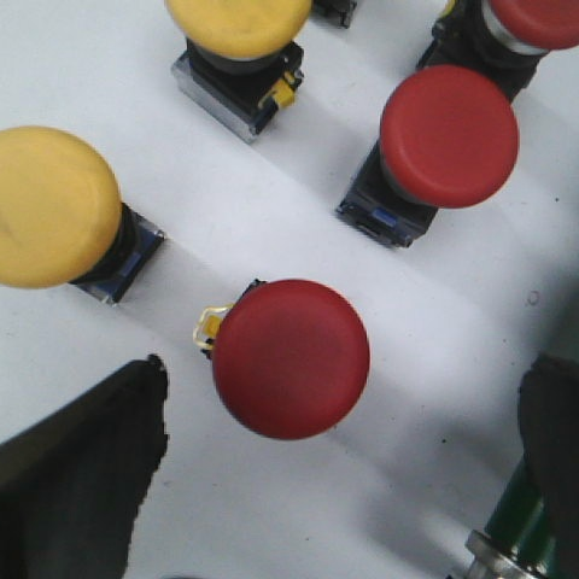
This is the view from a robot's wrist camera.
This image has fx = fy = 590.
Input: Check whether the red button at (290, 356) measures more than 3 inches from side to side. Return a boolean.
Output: False
